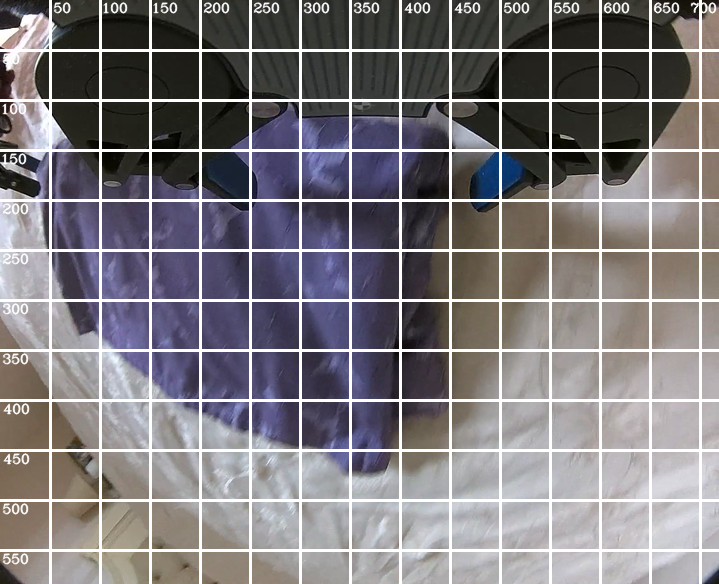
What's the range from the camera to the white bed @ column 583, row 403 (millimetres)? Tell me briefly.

197 millimeters, roughly.

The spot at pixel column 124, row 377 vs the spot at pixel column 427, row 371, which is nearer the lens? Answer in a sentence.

The closer one is the spot at pixel column 427, row 371.

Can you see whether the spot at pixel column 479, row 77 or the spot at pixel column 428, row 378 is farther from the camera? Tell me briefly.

The spot at pixel column 428, row 378.

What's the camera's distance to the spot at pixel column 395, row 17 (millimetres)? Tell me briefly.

Depth: 40 millimeters.

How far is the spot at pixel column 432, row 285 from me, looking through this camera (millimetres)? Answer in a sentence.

It's roughly 206 millimeters from the lens.

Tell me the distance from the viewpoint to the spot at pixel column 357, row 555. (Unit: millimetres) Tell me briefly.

About 407 millimeters from the camera.

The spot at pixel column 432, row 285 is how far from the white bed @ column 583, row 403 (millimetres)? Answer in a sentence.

It's about 146 millimeters.

